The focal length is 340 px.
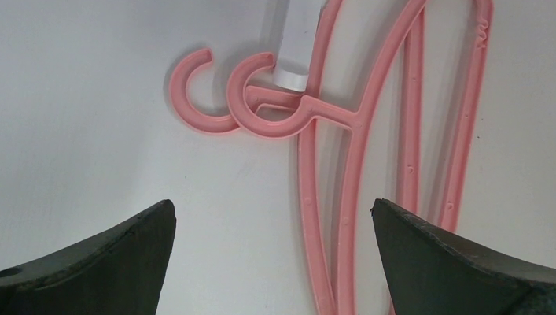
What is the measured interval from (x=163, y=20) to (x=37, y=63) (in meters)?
0.110

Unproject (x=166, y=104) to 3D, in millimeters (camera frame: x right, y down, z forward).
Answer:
(-95, -45, 289)

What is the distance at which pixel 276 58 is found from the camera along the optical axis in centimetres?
29.3

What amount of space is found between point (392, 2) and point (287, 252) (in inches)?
10.64

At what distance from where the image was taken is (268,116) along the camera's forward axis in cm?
29.8

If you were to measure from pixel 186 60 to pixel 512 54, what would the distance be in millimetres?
337

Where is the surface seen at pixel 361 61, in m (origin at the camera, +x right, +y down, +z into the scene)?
(0.080, -0.092, 0.328)

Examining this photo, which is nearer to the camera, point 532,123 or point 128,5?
point 128,5

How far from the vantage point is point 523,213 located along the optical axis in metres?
0.326

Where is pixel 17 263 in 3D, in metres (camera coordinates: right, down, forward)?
(-0.194, 0.079, 0.246)

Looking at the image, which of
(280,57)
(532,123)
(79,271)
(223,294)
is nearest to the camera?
(79,271)

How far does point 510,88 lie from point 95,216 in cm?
41.4

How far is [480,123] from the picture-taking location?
1.109 feet

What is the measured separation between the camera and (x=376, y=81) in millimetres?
322

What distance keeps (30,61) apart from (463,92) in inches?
15.63

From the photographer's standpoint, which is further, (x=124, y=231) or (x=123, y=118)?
(x=123, y=118)

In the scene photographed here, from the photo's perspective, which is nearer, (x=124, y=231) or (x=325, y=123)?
(x=124, y=231)

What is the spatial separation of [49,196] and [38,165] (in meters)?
0.026

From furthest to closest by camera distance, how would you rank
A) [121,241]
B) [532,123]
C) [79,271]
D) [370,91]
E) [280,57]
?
1. [532,123]
2. [370,91]
3. [280,57]
4. [121,241]
5. [79,271]

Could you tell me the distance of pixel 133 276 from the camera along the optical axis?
4.00 inches

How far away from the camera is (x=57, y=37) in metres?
0.287

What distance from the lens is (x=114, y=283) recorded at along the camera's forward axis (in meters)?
0.089

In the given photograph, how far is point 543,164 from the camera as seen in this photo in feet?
1.116
